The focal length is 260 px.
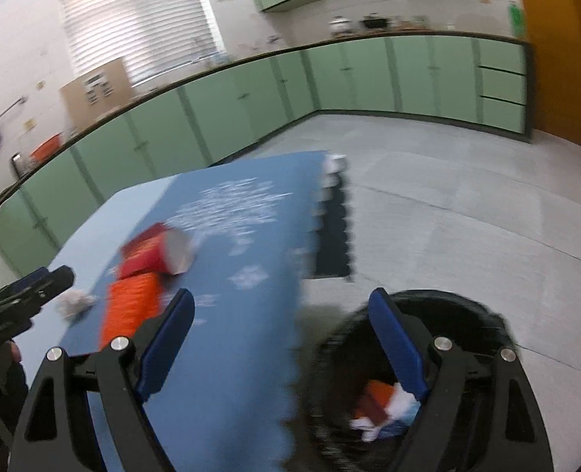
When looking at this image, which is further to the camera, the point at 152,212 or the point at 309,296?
the point at 309,296

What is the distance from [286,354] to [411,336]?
5.80 inches

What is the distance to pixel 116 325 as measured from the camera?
0.183 m

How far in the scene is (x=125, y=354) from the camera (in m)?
0.061

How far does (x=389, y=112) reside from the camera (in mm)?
1925

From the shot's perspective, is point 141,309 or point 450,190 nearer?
point 141,309

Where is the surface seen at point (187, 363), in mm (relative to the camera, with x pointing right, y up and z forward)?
(-84, -106, 179)

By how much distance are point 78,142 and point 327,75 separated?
2196 mm

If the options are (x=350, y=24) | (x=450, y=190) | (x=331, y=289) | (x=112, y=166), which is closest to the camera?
(x=331, y=289)

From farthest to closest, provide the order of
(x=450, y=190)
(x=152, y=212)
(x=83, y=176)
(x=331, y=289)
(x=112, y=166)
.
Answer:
1. (x=112, y=166)
2. (x=83, y=176)
3. (x=450, y=190)
4. (x=331, y=289)
5. (x=152, y=212)

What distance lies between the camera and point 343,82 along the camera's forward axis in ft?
6.652

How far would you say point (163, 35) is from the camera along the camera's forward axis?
5.100ft

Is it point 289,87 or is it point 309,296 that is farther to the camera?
point 289,87

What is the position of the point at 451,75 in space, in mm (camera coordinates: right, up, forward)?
(1205, 1161, 1313)

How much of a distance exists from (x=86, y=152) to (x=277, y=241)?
5.434ft

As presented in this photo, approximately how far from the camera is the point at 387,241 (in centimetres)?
91.9

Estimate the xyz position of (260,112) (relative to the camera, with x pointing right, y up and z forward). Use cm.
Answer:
(-25.1, 106.2, 199.9)

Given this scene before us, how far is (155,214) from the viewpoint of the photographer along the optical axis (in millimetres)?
410

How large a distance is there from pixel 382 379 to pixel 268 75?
227.5 centimetres

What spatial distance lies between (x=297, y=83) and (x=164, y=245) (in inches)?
95.95

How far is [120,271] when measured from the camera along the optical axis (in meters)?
0.249

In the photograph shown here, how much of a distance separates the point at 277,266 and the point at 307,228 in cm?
8.0

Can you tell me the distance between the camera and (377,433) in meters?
0.392
